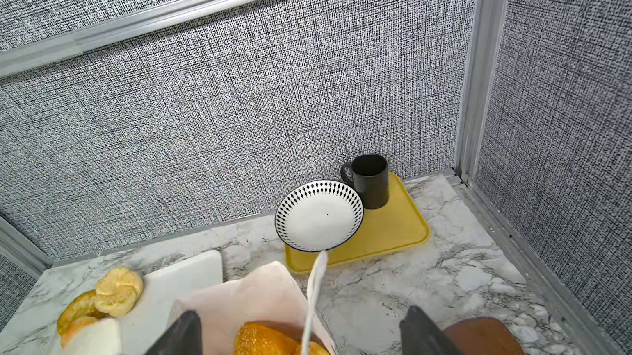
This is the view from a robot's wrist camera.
If you faced the camera, which of your ears, right or left, would be farther from the yellow ridged pastry at (119, 288)?
(1) right
(2) left
(2) left
Would the yellow ridged pastry at (119, 288) get closer to the centre if the camera's view shifted left?
(1) no
(2) yes
(2) yes
